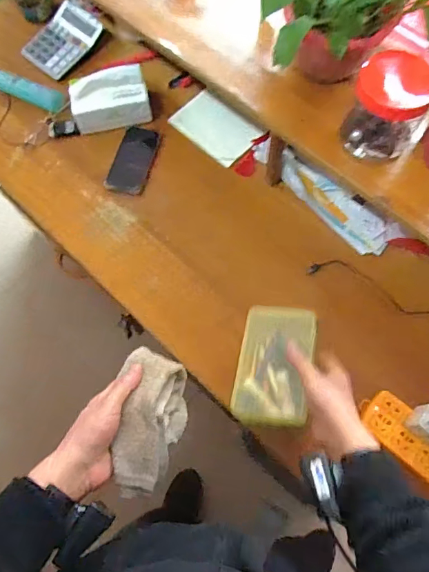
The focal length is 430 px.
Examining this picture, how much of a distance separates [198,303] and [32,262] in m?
1.465

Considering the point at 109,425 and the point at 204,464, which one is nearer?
the point at 109,425

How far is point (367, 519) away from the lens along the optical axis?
0.444 meters

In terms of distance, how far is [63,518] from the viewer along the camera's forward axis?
0.459 metres

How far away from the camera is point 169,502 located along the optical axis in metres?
1.382

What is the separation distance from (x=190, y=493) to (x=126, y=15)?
133.6 cm

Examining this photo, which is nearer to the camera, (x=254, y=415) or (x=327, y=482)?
(x=327, y=482)

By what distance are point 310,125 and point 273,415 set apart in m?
0.456

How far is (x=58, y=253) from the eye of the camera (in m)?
0.891

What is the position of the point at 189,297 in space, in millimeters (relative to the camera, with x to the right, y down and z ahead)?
(-46, 21, 783)

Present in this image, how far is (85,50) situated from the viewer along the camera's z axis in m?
1.000

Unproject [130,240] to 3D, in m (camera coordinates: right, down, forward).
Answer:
(-0.164, -0.089, 0.835)

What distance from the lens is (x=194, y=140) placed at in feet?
3.077

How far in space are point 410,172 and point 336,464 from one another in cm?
44.5

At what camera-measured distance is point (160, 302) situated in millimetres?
779

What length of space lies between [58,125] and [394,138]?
2.278ft

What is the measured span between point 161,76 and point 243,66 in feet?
0.986

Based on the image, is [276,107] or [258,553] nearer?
[258,553]

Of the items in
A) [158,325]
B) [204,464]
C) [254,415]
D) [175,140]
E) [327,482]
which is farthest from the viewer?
[204,464]

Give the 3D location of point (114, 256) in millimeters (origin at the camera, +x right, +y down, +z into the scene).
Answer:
(-189, -57, 816)

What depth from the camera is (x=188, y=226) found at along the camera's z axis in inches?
33.06

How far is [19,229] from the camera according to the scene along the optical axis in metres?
2.031

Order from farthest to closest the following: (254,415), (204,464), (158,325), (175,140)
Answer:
1. (204,464)
2. (175,140)
3. (158,325)
4. (254,415)
